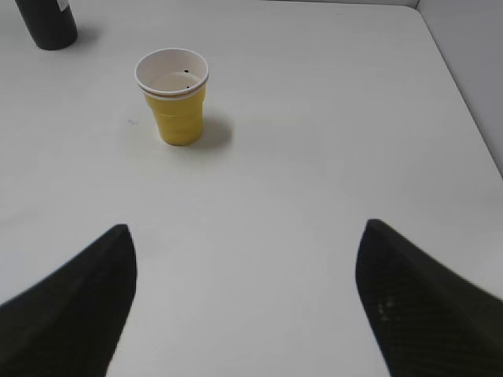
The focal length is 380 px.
> will need to grip the cup, how wide is it
Reply in plain English.
Around 0.056m, I'd say.
> The cup, length end to end? Reply in plain English.
About 0.097m, I think.
